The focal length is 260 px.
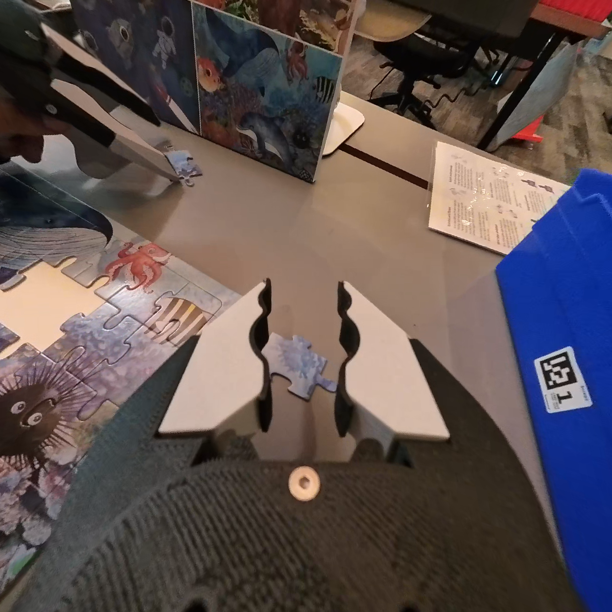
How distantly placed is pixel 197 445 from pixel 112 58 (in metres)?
0.436

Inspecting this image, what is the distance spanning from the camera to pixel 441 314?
9.17 inches

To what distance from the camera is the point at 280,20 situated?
0.219m

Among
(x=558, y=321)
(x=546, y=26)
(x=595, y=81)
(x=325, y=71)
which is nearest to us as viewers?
(x=558, y=321)

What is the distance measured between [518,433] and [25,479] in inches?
12.06

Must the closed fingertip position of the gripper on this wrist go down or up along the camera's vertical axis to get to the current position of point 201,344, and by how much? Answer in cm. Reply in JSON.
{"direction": "down", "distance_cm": 2.8}

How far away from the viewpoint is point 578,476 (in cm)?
15.4

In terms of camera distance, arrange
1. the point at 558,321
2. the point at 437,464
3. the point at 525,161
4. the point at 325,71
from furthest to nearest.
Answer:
the point at 525,161 > the point at 325,71 > the point at 558,321 > the point at 437,464

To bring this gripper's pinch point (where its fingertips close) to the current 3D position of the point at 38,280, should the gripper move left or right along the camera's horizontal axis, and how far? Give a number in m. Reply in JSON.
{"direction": "left", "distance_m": 0.198}

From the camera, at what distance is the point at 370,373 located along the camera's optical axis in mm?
79

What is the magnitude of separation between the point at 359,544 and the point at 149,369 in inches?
6.71

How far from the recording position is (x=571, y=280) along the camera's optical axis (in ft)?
0.608

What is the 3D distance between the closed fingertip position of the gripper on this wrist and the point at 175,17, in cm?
30.3

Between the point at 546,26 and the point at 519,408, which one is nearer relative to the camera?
the point at 519,408

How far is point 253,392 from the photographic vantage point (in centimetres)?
7.2

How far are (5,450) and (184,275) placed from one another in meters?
0.141

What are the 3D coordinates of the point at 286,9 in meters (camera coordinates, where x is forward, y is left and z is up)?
(0.213, 0.016, 0.246)

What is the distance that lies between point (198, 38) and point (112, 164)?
151 mm

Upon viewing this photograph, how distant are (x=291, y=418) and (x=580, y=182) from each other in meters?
0.277

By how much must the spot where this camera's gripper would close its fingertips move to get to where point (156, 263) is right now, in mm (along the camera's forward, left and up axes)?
(61, 124, 21)

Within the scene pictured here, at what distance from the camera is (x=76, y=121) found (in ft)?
0.615

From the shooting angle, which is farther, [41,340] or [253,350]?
[41,340]

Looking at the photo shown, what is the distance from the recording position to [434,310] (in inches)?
9.22

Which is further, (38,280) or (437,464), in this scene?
(38,280)

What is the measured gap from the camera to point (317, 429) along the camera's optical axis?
0.552 ft

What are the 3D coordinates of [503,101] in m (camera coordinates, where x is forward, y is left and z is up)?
(1.676, -1.286, 1.332)

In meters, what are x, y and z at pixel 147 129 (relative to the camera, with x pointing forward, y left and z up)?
(0.305, 0.188, 0.210)
